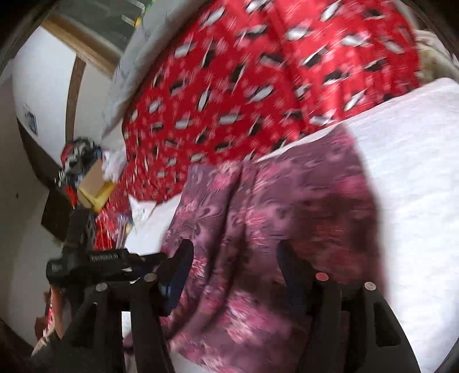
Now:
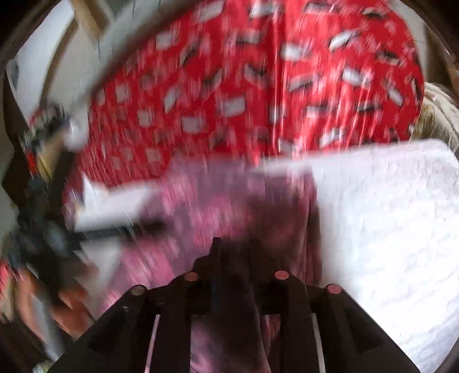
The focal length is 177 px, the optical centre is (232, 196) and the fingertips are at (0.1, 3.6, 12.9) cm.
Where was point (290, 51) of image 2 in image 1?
[292, 31]
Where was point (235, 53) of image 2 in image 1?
[248, 46]
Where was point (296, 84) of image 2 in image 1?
[307, 59]
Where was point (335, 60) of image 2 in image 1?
[332, 30]
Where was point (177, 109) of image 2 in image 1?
[211, 106]
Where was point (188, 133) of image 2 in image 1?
[226, 125]
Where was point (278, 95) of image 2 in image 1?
[297, 73]
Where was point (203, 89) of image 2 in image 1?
[230, 84]
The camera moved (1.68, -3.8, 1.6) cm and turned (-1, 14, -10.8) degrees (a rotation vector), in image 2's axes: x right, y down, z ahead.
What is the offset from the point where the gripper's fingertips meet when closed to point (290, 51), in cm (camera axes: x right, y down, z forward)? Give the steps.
Same point in image 1: (292, 31)
Lens distortion: too large to triangulate
Depth by eye ≈ 17.2 cm
Right of the camera ≈ 8.0 cm
Down from the camera ≈ -19.9 cm
Offset = (right, down, depth) - fingertips = (8.0, -19.9, 17.2) - (0.1, 3.6, 12.9) = (7.9, -23.5, 4.3) cm
If I closed now, would that point be between the fingertips? no
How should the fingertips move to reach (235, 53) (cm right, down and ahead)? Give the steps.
Same point in image 1: (248, 46)
Lens distortion: too large to triangulate
Depth by eye ≈ 19.2 cm
Right of the camera ≈ 0.4 cm
Down from the camera ≈ -20.4 cm
Offset = (right, down, depth) - fingertips = (0.4, -20.4, 19.2) - (0.1, 3.6, 12.9) = (0.3, -24.0, 6.3) cm
If I closed now, would that point be between the fingertips? no
